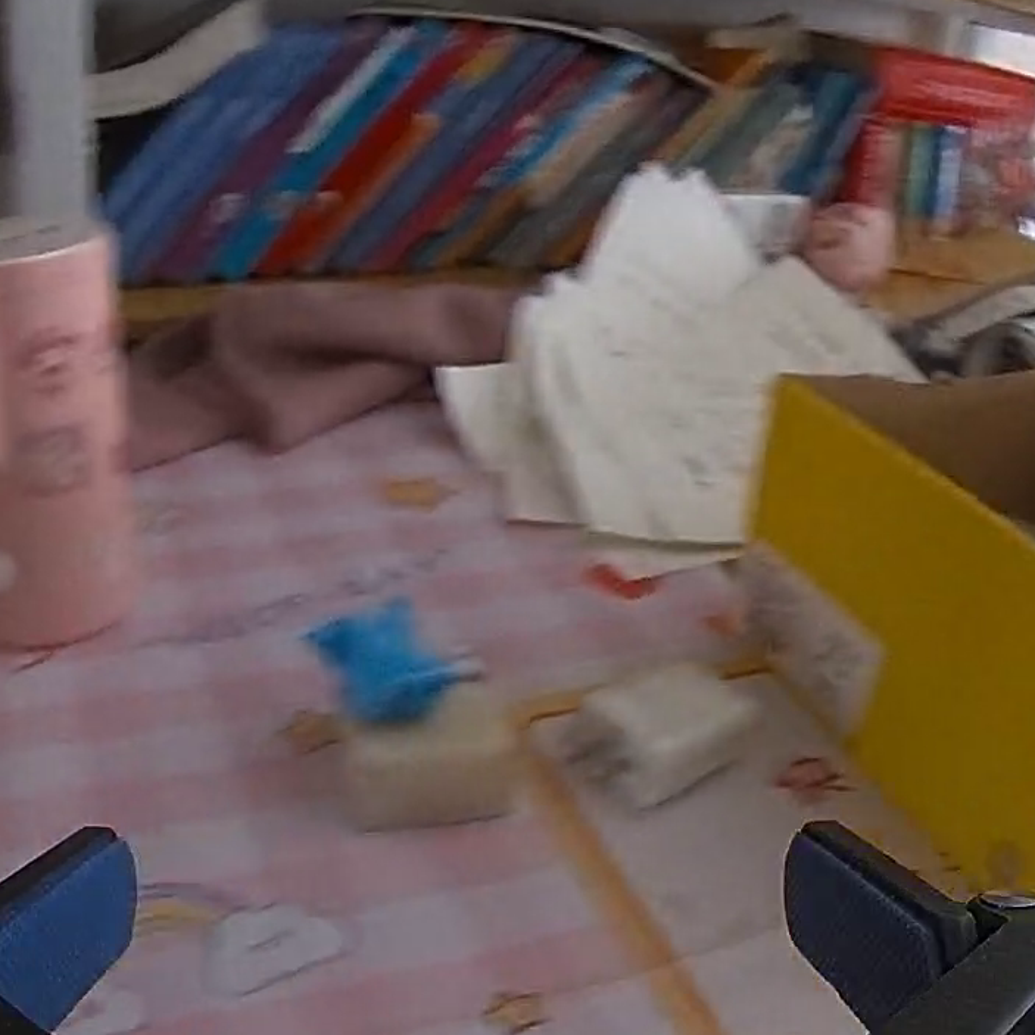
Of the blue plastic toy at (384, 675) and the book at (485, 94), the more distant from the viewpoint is the book.
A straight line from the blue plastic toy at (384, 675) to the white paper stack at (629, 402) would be 34.8 cm long.
